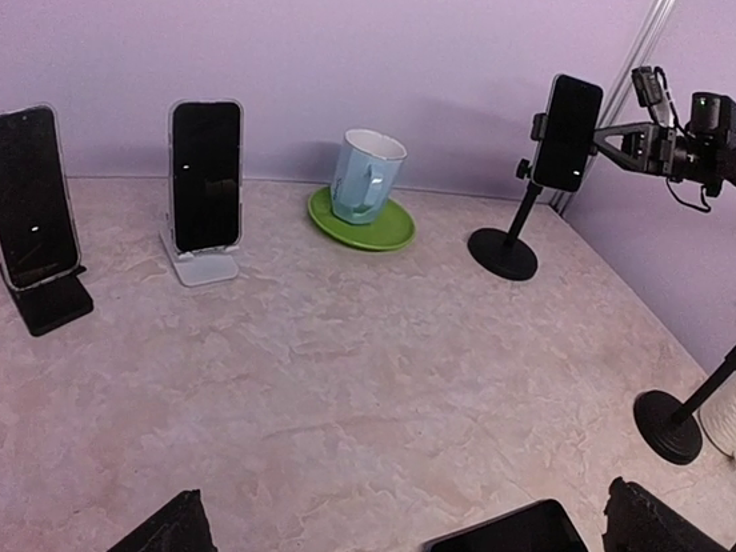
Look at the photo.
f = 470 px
**Calculate the gripper-frame translation, excluding approach, that aligns the gripper with the dark phone seen at (23, 175).
A: left: 307 millimeters, then up: 41 millimeters
B: right: 307 millimeters, then down: 41 millimeters
C: left: 307 millimeters, then down: 41 millimeters
D: right: 307 millimeters, then up: 41 millimeters**
A

**what's the forward distance to the dark phone seen at (23, 175) from the fingertips along the tool axis
A: 237 millimeters
B: 132 millimeters**
A

